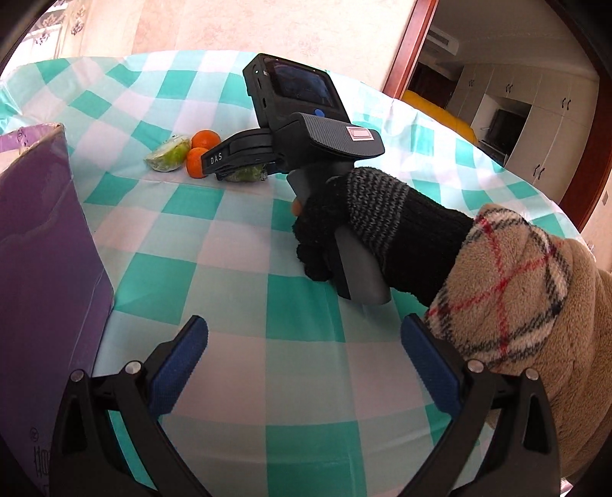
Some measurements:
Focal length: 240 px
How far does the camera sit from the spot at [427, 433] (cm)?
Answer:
It's 11.2 cm away.
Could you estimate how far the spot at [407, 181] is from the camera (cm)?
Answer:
That's 36.7 cm.
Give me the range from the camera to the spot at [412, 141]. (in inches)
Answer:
14.4 in or so.
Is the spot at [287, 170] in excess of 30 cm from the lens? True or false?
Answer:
False.
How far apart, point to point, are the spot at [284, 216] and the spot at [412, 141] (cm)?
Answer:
Close to 29.7 cm.
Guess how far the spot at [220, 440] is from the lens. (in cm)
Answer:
That's 8.9 cm.
